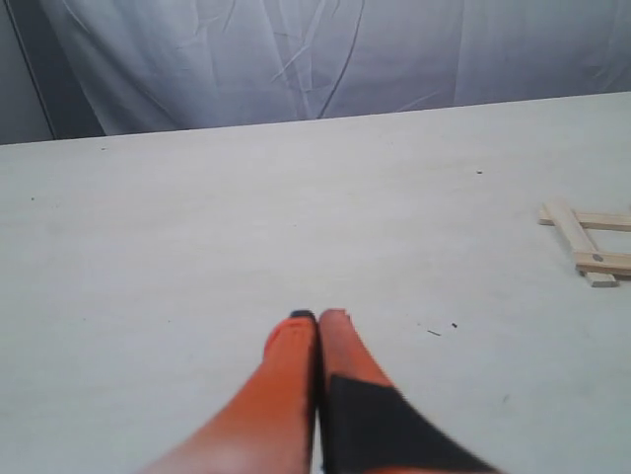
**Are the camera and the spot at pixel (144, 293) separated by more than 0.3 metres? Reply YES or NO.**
YES.

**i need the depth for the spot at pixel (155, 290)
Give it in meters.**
Around 0.39 metres.

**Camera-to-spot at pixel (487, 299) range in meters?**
Around 0.37 metres.

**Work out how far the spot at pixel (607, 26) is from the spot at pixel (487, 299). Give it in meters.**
Around 0.67 metres.

